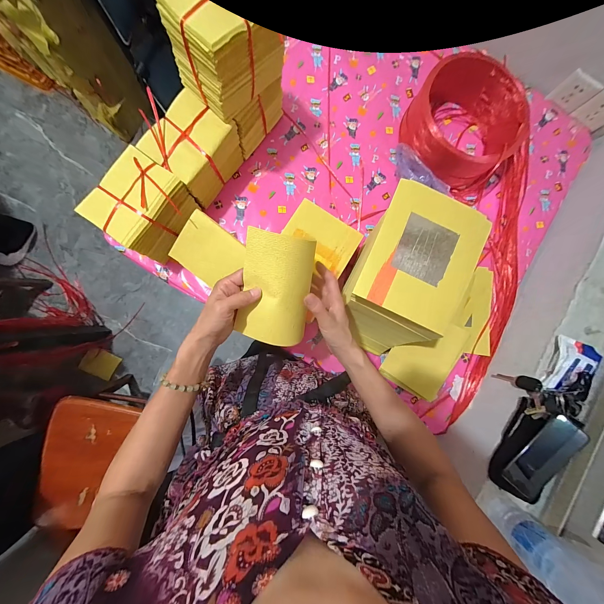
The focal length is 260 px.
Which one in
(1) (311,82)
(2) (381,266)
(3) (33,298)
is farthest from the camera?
(3) (33,298)

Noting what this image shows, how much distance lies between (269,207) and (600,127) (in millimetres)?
1019

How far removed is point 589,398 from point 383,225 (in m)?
0.570

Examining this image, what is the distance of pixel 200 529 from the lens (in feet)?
0.616

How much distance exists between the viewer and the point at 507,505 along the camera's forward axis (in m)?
0.491

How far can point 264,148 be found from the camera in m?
0.655

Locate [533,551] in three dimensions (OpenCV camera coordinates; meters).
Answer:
(0.364, 0.393, 0.402)

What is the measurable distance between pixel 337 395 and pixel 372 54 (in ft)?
2.928

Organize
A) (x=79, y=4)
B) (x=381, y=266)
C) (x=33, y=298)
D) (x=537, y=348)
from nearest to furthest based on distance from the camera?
(x=381, y=266) → (x=537, y=348) → (x=79, y=4) → (x=33, y=298)

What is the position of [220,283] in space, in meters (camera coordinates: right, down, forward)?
(-0.113, -0.026, 0.352)

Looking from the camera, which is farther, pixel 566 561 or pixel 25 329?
pixel 25 329

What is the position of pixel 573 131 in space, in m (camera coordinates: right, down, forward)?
(0.802, -0.506, 0.758)

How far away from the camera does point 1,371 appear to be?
3.276 ft

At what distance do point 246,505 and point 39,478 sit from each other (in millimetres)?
1099

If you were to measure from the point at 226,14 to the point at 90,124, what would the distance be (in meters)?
1.405

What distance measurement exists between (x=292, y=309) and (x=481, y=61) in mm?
792

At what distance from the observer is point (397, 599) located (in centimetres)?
15.5

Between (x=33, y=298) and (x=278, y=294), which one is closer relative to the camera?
(x=278, y=294)

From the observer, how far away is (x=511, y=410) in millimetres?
545

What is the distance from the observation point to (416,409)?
64.7 cm

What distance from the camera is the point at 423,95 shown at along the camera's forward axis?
1.969 feet

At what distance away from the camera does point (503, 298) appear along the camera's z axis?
69.1cm

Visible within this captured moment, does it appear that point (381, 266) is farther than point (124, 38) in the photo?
No
